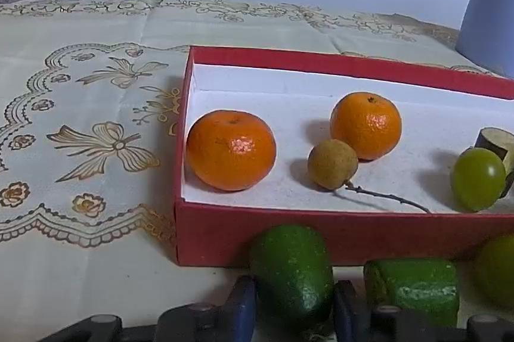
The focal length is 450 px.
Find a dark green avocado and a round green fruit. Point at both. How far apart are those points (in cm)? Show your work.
Dark green avocado: at (292, 271), depth ≈ 14.5 cm
Round green fruit: at (513, 279), depth ≈ 17.4 cm
Difference across the image ≈ 9.6 cm
Depth difference = 17.4 − 14.5 = 2.9 cm
Distance = √(difference across the image² + depth difference²) = √(9.6² + 2.9²) = 10.0 cm
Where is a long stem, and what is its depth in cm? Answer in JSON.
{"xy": [389, 196], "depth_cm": 24.4}
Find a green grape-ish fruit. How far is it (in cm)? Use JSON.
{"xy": [478, 179], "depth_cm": 23.3}
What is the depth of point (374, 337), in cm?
10.2
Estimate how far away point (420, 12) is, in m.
1.110
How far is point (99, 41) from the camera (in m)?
0.397
